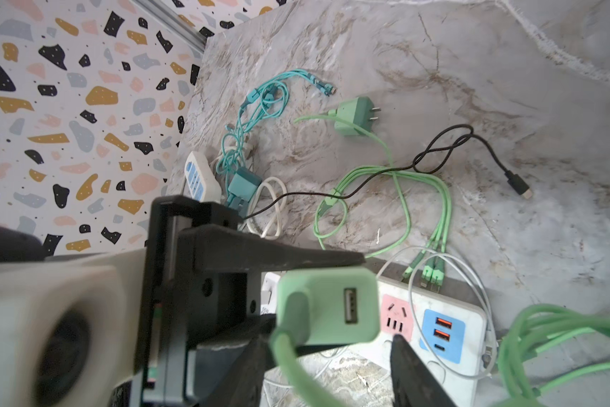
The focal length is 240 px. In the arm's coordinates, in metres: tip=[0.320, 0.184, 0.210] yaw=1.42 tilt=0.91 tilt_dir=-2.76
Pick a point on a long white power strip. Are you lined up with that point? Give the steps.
Long white power strip: at (452, 321)
Where the gripper would land if it went straight down: (422, 314)
Offset right in the picture ~ 0.025 m
Offset up in the picture ~ -0.004 m
Picture right, in the arm's axes = (cos(yaw), sin(yaw)) = (cos(1.42), sin(1.42)) = (0.150, 0.989)
Picture up, in the arm's axes = (-sin(yaw), cos(yaw)) = (-0.989, 0.150)
Move = offset right * picture right + offset up * picture up = 0.025 * (0.150, 0.989) + (-0.004) * (-0.989, 0.150) = (0.008, 0.024) m
New position = tip + move = (0.320, 0.184) + (0.008, 0.024) = (0.328, 0.208) m
Distance to move = sqrt(0.008**2 + 0.024**2) = 0.025 m
Lined up (within 0.02 m)? 0.025 >= 0.02, so no
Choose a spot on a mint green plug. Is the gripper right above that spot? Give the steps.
Mint green plug: at (355, 110)
Where the gripper would land if it went straight down: (422, 314)
Offset right in the picture ~ -0.059 m
Offset up in the picture ~ 0.232 m
Picture right, in the arm's axes = (cos(yaw), sin(yaw)) = (cos(1.42), sin(1.42)) = (0.150, 0.989)
Picture up, in the arm's axes = (-sin(yaw), cos(yaw)) = (-0.989, 0.150)
Move = offset right * picture right + offset up * picture up = -0.059 * (0.150, 0.989) + 0.232 * (-0.989, 0.150) = (-0.238, -0.024) m
New position = tip + move = (0.320, 0.184) + (-0.238, -0.024) = (0.082, 0.160) m
Distance to move = sqrt((-0.238)**2 + (-0.024)**2) = 0.239 m
Lined up (within 0.02 m)? 0.239 >= 0.02, so no
